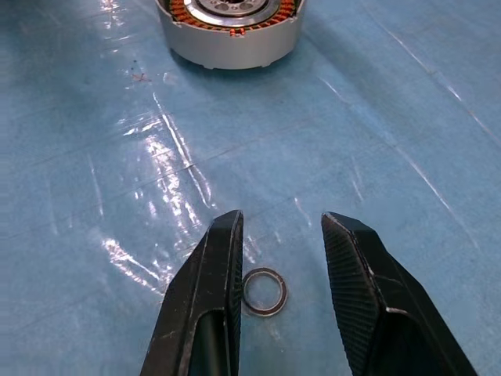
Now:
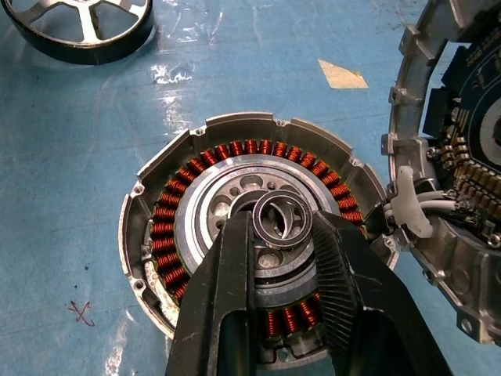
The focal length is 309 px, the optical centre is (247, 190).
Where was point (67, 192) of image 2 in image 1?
[107, 28]
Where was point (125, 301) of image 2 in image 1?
[166, 69]
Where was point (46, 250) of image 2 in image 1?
[106, 56]
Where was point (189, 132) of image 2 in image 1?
out of view
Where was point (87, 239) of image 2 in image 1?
[130, 47]
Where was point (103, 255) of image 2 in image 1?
[144, 52]
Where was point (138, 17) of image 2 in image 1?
out of view
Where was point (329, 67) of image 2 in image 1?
out of view
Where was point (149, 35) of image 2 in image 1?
out of view
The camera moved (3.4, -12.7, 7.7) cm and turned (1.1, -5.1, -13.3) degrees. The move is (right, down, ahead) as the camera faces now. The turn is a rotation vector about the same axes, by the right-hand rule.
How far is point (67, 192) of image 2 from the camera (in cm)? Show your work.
In image 1: (107, 28)
Lens distortion: small
With the camera's turn undone = (107, 28) rotated by (-1.1, 5.1, 13.3) degrees = (178, 17)
Parallax in y = 17 - 192 = -175 px
Pixels from centre = 17 - 190 = -173 px
Depth = (focal length · move down - pixels from centre · move ahead) / parallax = (309 · (-12.7) - (-173) · 7.7) / (-175) = (-3924.3 - (-1332.1)) / (-175) = -2592.2 / (-175) = 14.8 cm
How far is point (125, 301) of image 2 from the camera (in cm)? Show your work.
In image 1: (166, 69)
Lens distortion: small
With the camera's turn undone = (166, 69) rotated by (-1.1, 5.1, 13.3) degrees = (223, 66)
Parallax in y = 66 - 301 = -235 px
Pixels from centre = 66 - 190 = -124 px
Depth = (focal length · move down - pixels from centre · move ahead) / parallax = (309 · (-12.7) - (-124) · 7.7) / (-235) = (-3924.3 - (-954.8)) / (-235) = -2969.5 / (-235) = 12.6 cm
